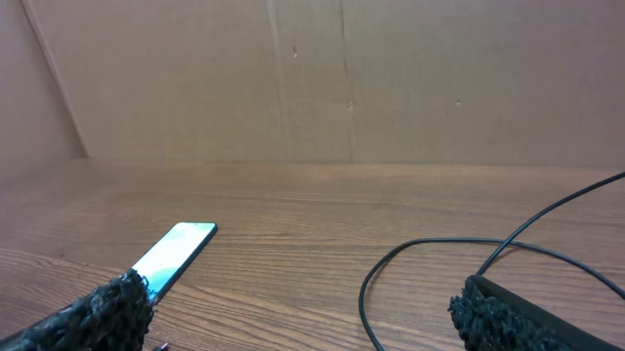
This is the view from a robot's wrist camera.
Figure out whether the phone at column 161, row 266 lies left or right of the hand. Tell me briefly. The answer is left.
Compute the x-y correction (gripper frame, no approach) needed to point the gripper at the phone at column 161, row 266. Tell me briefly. It's 19.4 cm to the left and 20.9 cm down.
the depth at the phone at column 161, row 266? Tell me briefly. 41.0 cm, roughly.
